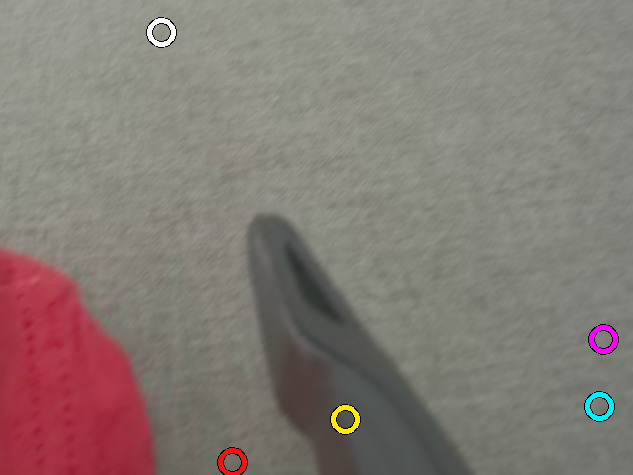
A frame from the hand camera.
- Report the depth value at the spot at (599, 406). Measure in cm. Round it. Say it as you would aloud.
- thirteen centimetres
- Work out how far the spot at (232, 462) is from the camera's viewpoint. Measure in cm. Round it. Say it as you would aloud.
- twelve centimetres
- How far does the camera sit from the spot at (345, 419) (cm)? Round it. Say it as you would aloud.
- eight centimetres
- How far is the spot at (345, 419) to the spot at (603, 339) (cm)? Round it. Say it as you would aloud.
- eight centimetres
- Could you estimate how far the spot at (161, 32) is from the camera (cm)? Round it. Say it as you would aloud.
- nineteen centimetres
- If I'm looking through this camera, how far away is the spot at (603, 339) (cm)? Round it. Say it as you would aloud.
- fourteen centimetres
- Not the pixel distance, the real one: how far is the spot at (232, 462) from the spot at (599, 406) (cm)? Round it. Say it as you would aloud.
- seven centimetres
